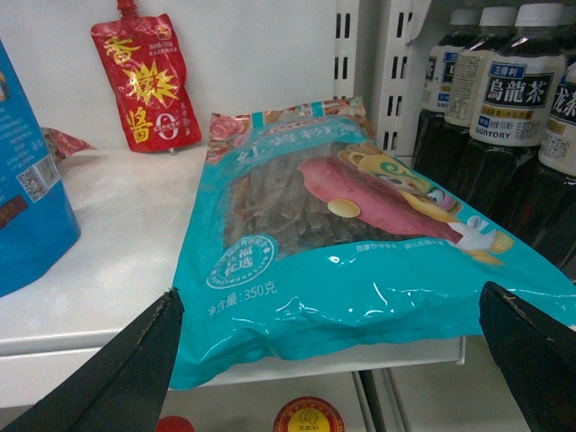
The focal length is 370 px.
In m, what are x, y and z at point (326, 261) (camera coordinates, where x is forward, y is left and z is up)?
(0.184, -0.015, -0.018)

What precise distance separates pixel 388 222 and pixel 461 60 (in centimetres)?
25.9

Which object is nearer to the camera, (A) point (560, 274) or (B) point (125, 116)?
(A) point (560, 274)

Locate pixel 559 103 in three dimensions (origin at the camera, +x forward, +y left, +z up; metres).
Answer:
(0.270, -0.198, 0.094)

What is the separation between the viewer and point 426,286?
0.170 meters

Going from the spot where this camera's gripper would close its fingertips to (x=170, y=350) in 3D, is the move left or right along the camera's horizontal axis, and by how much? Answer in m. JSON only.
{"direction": "left", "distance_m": 0.040}

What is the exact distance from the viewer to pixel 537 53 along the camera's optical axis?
291 millimetres

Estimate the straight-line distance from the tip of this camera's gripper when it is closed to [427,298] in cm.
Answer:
8.5

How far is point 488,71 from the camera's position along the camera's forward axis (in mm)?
318

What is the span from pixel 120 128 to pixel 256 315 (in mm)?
401

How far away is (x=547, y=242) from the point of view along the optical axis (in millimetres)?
290

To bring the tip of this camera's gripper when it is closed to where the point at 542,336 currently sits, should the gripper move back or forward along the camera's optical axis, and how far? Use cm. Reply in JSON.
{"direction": "back", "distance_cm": 2.3}

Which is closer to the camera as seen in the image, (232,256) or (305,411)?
(232,256)

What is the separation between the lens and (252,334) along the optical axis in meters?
0.166

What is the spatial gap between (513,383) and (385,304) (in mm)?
79

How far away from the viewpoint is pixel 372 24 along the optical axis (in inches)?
18.19

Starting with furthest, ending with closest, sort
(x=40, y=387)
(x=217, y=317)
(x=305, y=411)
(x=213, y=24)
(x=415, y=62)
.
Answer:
1. (x=415, y=62)
2. (x=213, y=24)
3. (x=305, y=411)
4. (x=40, y=387)
5. (x=217, y=317)

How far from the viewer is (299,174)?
269 millimetres

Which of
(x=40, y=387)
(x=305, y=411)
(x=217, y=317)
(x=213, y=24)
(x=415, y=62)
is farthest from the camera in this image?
(x=415, y=62)

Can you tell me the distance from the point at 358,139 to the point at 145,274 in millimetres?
206

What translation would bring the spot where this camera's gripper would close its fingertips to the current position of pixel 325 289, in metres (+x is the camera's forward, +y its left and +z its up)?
(0.072, -0.005, -0.007)

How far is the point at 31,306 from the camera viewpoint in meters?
0.221

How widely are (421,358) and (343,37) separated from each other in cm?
40.6

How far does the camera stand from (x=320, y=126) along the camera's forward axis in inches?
14.48

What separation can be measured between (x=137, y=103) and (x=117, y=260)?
0.249m

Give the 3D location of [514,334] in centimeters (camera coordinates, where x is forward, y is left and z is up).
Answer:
(8.6, -5.2, -2.6)

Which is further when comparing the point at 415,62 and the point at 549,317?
the point at 415,62
